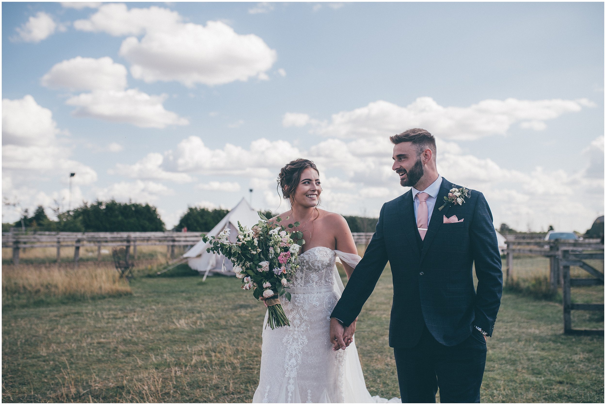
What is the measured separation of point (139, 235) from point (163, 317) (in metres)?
12.6

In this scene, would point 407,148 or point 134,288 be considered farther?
point 134,288

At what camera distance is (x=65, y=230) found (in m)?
26.0

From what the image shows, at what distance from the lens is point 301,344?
341 cm

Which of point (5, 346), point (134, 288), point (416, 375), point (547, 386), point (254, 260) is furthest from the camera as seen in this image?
point (134, 288)

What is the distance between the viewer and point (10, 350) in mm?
6723

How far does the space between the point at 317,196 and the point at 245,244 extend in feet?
2.53

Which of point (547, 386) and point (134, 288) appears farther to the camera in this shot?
point (134, 288)

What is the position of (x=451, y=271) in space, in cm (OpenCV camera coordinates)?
(96, 45, 268)

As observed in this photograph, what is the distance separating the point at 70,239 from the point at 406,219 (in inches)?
748

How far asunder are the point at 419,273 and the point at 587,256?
6.71 metres

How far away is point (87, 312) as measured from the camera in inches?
375

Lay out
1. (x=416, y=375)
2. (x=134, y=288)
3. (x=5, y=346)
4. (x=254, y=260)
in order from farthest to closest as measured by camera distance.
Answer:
(x=134, y=288) > (x=5, y=346) > (x=254, y=260) > (x=416, y=375)

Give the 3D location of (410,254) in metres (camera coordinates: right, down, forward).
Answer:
(0.73, 0.35, 2.81)

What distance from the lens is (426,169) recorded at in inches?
115

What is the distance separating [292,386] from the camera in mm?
3324

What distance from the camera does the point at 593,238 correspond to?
2447cm

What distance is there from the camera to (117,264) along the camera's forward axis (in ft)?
48.8

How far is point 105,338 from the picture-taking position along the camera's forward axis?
7.34 metres

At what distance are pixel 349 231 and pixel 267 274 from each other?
34.8 inches

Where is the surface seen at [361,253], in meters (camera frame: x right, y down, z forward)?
(2.75, 2.38, 19.47)

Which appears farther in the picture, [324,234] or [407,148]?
[324,234]

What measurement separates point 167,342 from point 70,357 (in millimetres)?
1442
